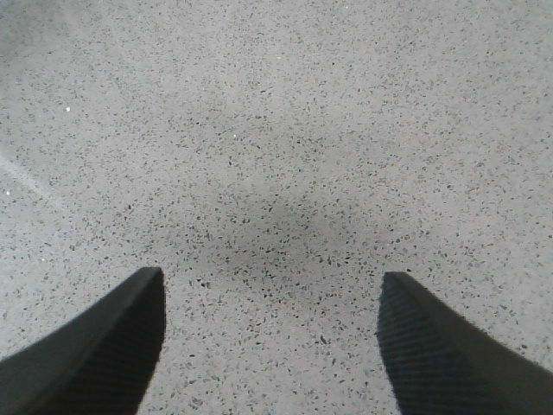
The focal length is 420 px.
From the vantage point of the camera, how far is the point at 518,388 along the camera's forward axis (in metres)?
0.065

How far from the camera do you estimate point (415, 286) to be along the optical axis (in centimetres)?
10.4

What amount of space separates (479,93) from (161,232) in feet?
0.866

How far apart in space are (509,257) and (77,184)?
30.9cm

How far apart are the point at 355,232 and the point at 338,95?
116 millimetres

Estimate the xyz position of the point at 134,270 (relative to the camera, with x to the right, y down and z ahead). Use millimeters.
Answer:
(-95, 50, 292)

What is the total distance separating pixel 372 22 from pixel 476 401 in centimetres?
35.4

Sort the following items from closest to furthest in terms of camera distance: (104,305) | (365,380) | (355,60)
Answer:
(104,305), (365,380), (355,60)

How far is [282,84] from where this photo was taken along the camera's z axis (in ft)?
1.146

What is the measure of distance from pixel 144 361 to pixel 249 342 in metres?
0.168

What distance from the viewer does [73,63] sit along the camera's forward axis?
37.4 centimetres

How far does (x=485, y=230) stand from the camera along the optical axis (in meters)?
0.288

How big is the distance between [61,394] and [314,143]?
0.904ft

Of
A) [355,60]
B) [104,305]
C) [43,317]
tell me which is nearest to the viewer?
[104,305]

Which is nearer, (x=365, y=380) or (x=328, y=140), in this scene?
(x=365, y=380)

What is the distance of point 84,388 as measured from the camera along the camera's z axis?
0.075m

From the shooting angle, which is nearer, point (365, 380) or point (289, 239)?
point (365, 380)

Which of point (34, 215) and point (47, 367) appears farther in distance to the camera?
point (34, 215)

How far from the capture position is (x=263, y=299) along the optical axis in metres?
0.278

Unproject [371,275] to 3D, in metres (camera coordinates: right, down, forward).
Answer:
(0.064, 0.051, 0.280)

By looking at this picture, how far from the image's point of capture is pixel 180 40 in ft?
1.235

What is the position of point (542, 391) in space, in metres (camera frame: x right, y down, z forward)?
(0.040, 0.029, 0.064)

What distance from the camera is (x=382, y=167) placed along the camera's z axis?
0.312 metres
